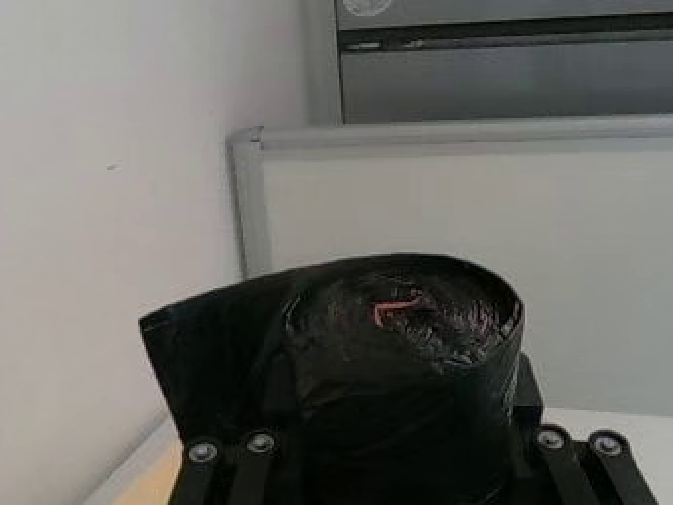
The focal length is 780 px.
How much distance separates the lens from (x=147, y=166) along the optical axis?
672 millimetres

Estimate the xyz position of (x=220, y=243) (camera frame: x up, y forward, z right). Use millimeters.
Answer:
(8, 828, -121)

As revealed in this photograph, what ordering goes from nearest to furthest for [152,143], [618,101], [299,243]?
[152,143]
[299,243]
[618,101]

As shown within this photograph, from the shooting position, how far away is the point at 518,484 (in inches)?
5.82

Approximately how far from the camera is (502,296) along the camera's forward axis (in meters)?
0.16

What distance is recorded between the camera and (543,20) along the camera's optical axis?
1.08 meters

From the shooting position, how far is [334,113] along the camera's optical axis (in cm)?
114.8

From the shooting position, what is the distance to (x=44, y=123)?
534 millimetres

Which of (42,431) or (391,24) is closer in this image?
(42,431)

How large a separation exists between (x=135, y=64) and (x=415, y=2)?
57.4cm

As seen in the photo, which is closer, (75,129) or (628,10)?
(75,129)

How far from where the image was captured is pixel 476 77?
111.7 cm

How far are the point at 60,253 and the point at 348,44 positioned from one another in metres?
0.69

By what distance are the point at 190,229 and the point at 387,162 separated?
21.3 cm

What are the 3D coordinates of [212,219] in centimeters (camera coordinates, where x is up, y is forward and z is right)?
(3.2, 80.2, -12.5)

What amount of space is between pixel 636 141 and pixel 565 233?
0.11 m

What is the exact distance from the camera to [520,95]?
43.67 inches

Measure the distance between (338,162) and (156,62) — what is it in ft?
0.73

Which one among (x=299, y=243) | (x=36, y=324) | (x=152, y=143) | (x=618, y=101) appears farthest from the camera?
(x=618, y=101)

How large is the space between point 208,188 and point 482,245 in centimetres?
28.6

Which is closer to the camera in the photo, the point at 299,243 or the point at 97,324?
the point at 97,324

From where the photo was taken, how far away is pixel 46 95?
53.5 centimetres

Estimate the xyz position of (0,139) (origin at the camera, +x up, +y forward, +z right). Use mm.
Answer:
(69, 494, -205)
